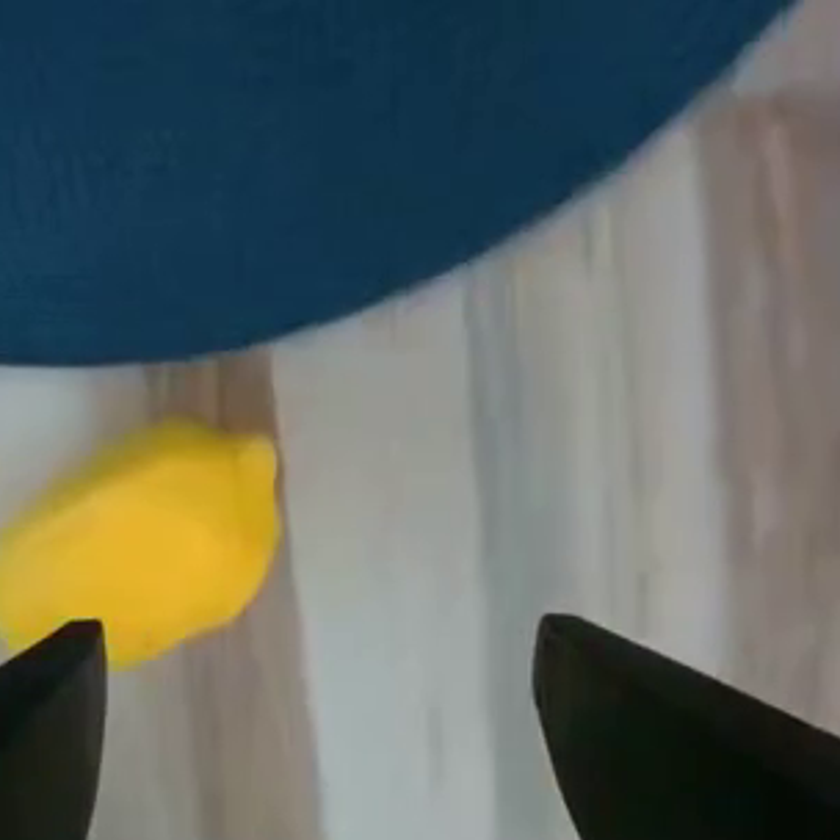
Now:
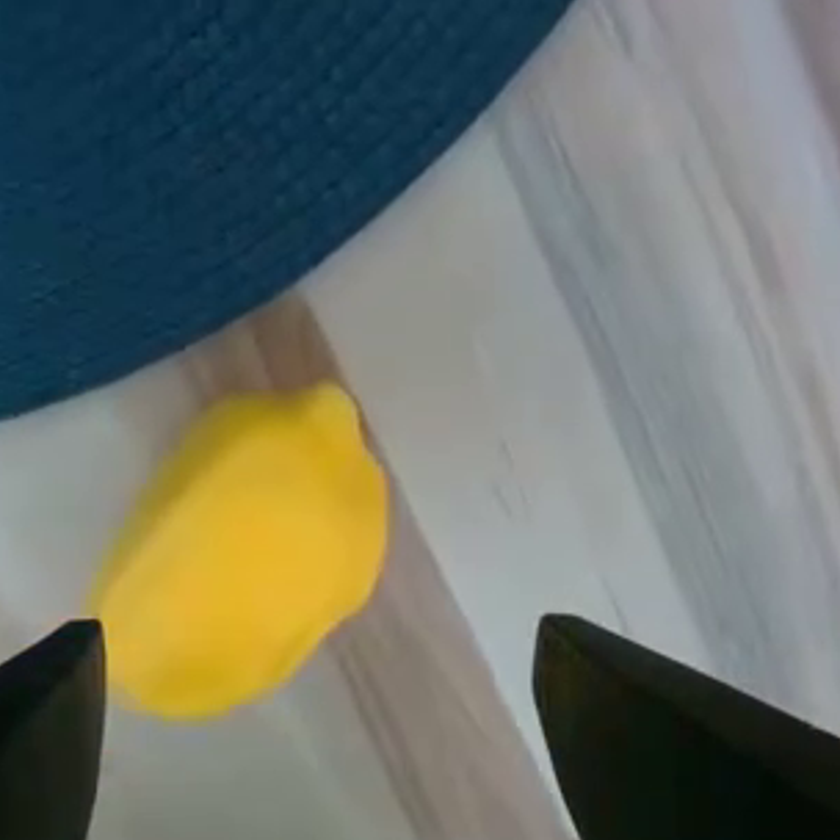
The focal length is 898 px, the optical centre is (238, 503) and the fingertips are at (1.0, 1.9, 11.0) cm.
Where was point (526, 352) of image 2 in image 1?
[431, 471]
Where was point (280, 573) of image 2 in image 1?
[167, 571]
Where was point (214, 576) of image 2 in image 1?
[112, 555]
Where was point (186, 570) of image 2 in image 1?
[91, 543]
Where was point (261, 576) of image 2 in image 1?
[151, 568]
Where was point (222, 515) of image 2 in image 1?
[137, 508]
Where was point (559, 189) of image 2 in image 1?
[501, 354]
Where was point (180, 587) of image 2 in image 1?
[81, 555]
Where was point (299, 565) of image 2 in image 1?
[185, 570]
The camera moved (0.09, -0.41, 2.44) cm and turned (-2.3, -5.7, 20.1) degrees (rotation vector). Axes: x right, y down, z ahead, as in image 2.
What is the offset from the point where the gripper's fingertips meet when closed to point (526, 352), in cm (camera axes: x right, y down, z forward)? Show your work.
Match in image 1: (431, 471)
Lens distortion: small
Without the rotation = (431, 471) rotated by (2.3, 5.7, -20.1) degrees = (496, 352)
Shift in x = 496 - 526 = -30 px
Pixels from centre = 496 - 238 = 258 px
Depth = (focal length * move right - pixels from centre * move ahead) / shift = (898 * 0.09 - 258 * 2.44) / (-30) = (80.82 - 629.52) / (-30) = -548.7 / (-30) = 18.3 cm
Right of the camera = (x - centre x) * depth / focal length = (526 - 238) * 18.3 / 898 = 5.9 cm
Down from the camera = (y - centre y) * depth / focal length = (352 - 503) * 18.3 / 898 = -3.1 cm
Offset = (right, down, depth) - fingertips = (5.9, -3.1, 18.3) - (1.0, 1.9, 11.0) = (4.9, -5.0, 7.3) cm
Between the fingers? no
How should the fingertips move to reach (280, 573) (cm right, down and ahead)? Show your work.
Match in image 1: (167, 571)
Lens distortion: small
Without the rotation = (167, 571) rotated by (2.3, 5.7, -20.1) degrees = (276, 540)
Shift in y = 540 - 573 = -33 px
Pixels from centre = 540 - 503 = 37 px
Depth = (focal length * move down - pixels from centre * move ahead) / shift = (898 * (-0.41) - 37 * 2.44) / (-33) = (-368.18 - 90.28) / (-33) = -458.46 / (-33) = 13.9 cm
Right of the camera = (x - centre x) * depth / focal length = (280 - 238) * 13.9 / 898 = 0.7 cm
Down from the camera = (y - centre y) * depth / focal length = (573 - 503) * 13.9 / 898 = 1.1 cm
Offset = (right, down, depth) - fingertips = (0.7, 1.1, 13.9) - (1.0, 1.9, 11.0) = (-0.3, -0.8, 2.9) cm
Between the fingers? no
